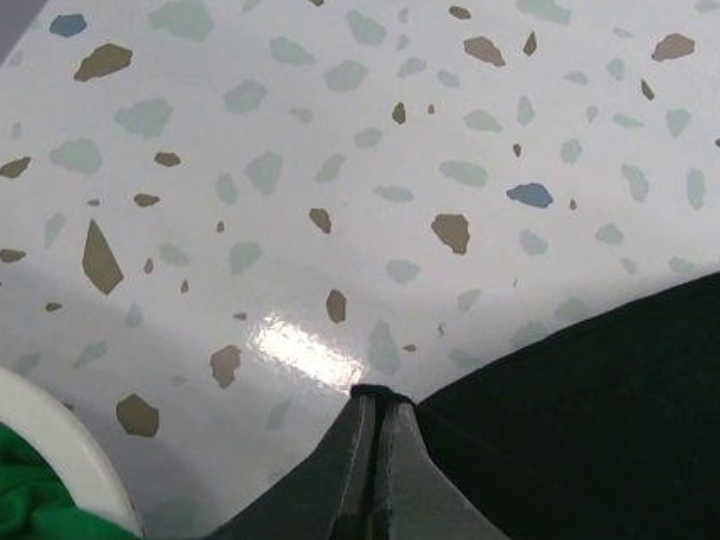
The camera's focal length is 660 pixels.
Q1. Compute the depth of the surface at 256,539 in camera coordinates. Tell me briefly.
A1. About 7.4 centimeters from the camera.

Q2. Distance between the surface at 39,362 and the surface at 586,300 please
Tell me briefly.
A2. Around 22.3 centimeters.

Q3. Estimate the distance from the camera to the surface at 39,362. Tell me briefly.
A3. Depth: 26.9 centimeters.

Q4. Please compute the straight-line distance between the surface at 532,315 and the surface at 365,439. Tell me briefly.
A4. The distance is about 16.9 centimeters.

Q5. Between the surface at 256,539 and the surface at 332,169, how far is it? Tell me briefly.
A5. ~22.6 centimeters

